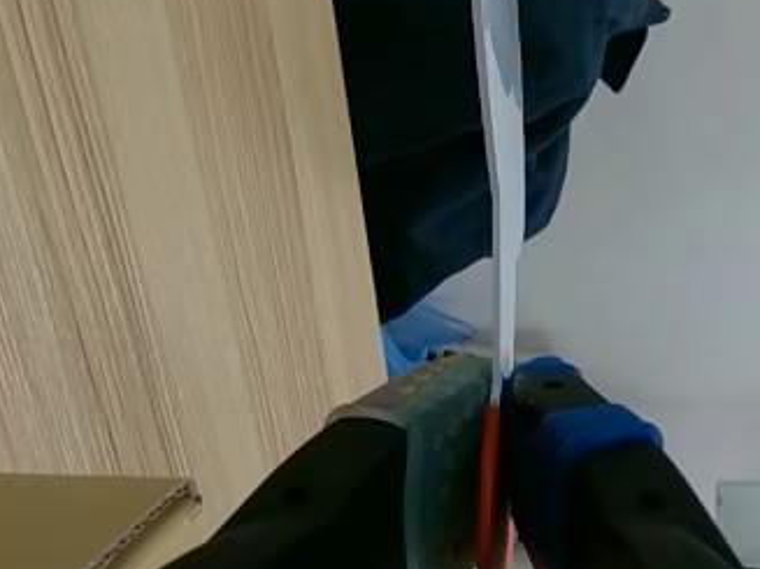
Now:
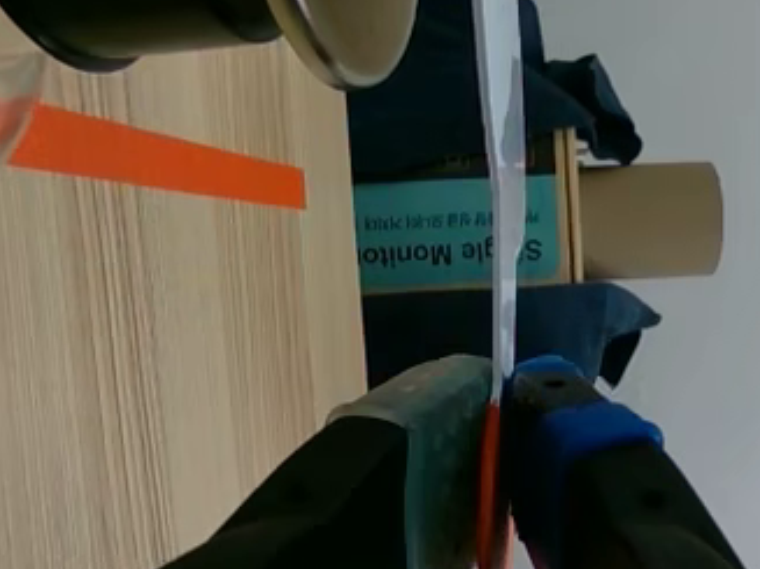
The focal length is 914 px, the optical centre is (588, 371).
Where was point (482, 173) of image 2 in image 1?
out of view
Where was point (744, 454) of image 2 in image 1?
[752, 177]
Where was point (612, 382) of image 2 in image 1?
[615, 87]
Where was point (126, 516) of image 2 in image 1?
[69, 213]
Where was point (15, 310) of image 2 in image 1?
out of view
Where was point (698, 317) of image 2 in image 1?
[709, 24]
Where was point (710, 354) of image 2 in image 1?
[720, 67]
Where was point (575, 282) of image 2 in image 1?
out of view
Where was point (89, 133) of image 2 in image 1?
out of view
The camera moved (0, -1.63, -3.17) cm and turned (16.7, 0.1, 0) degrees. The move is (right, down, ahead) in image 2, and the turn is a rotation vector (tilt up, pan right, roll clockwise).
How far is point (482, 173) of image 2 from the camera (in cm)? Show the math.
In image 1: out of view, so can't triangulate
Depth by eye ~ 55.6 cm
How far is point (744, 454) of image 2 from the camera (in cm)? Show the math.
In image 1: (752, 177)
Lens distortion: small
Without the rotation = (752, 177) rotated by (-16.7, -0.1, 0) degrees = (747, 446)
Parallax in y = 446 - 454 = -8 px, too small to triangulate
Depth by eye ~ 156.0 cm
